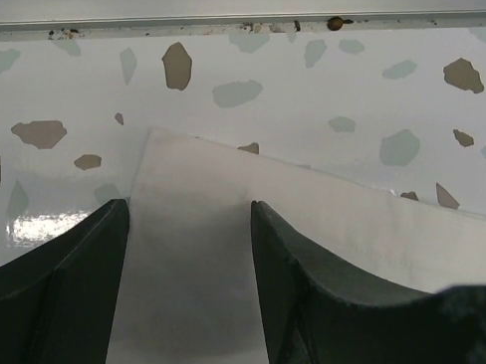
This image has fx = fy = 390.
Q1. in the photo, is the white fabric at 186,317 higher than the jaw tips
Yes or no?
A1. no

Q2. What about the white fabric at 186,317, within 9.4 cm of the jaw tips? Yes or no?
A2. yes

